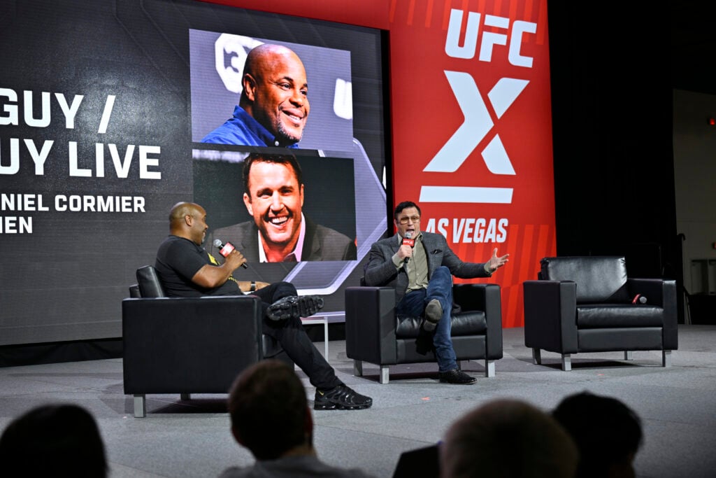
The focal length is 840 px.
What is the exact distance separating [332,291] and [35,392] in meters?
3.37

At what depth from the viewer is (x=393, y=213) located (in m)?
8.54

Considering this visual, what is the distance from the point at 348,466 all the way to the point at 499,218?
6.54 meters

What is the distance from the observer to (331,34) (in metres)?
8.07

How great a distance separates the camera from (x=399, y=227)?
5500 mm

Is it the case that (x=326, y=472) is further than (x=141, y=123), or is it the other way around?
(x=141, y=123)

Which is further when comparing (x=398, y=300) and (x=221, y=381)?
(x=398, y=300)

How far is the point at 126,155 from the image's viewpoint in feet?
22.7

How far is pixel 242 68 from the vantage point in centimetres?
754

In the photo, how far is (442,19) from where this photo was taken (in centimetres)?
891

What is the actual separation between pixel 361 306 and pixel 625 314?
178 centimetres

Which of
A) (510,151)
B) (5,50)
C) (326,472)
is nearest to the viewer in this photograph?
(326,472)

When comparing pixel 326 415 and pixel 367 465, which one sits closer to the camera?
pixel 367 465

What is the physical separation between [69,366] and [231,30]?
3.23 meters

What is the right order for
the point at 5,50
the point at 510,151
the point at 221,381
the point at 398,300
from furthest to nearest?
the point at 510,151 > the point at 5,50 > the point at 398,300 > the point at 221,381

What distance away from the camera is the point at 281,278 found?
25.2 ft

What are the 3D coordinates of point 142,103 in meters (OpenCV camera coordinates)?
(-1.81, -1.13, 7.03)

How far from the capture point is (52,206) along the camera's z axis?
259 inches

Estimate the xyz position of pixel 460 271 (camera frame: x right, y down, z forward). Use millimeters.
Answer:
(682, 219, 5582)

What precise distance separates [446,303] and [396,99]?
3794 millimetres

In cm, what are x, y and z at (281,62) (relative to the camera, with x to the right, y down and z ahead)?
(-71, -163, 773)

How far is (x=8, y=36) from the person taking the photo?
254 inches

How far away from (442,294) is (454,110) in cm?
416
